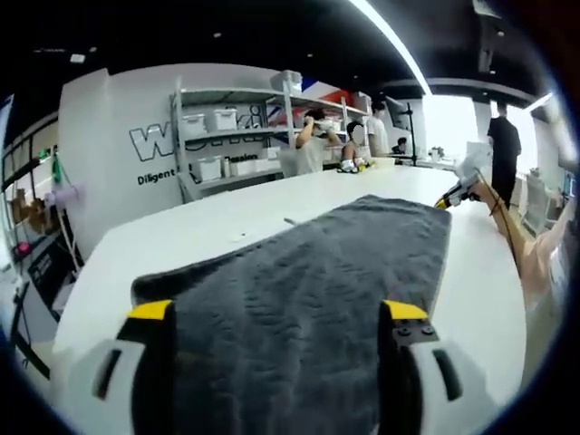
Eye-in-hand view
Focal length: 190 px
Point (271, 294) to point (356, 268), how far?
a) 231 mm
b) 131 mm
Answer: b) 131 mm
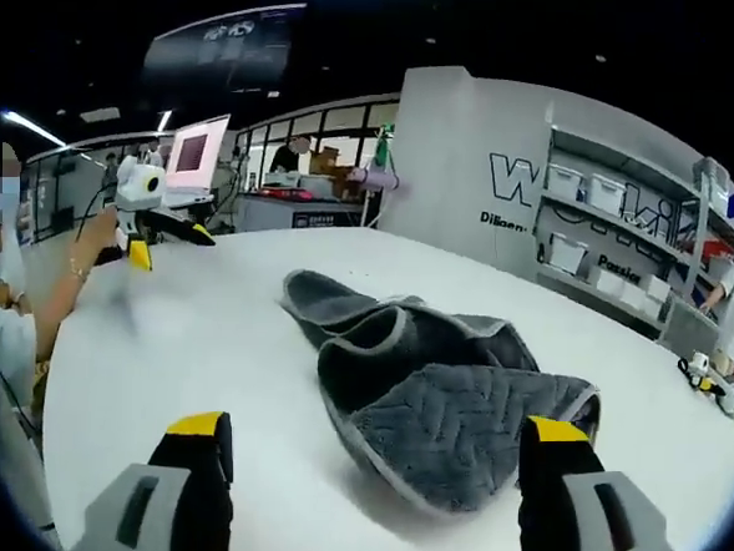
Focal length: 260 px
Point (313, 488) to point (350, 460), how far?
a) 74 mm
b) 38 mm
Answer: b) 38 mm
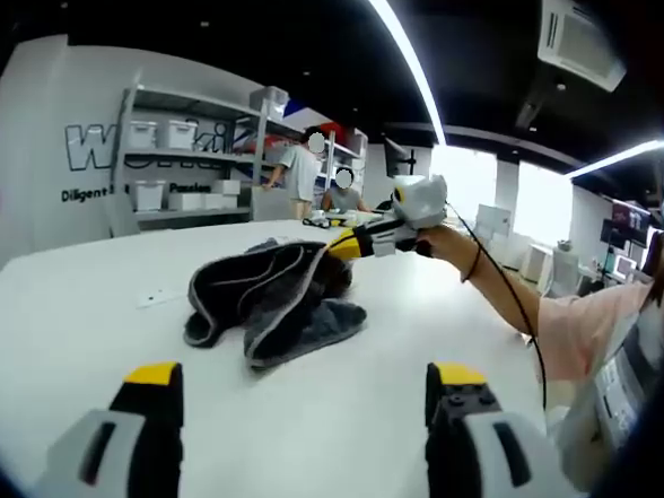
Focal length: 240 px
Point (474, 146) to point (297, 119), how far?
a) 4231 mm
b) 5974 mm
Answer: a) 4231 mm
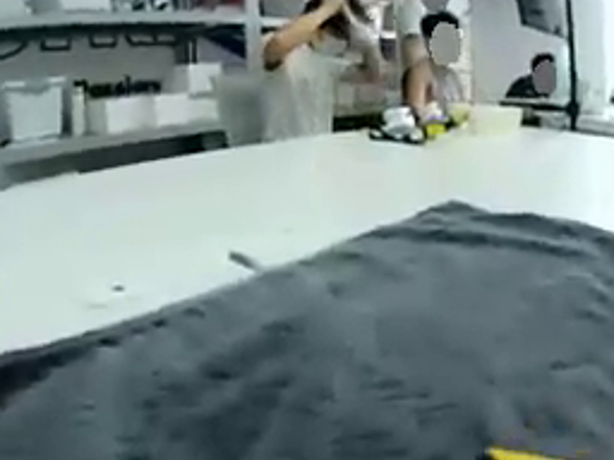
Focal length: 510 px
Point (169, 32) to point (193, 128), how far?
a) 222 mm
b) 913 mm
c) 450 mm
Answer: b) 913 mm
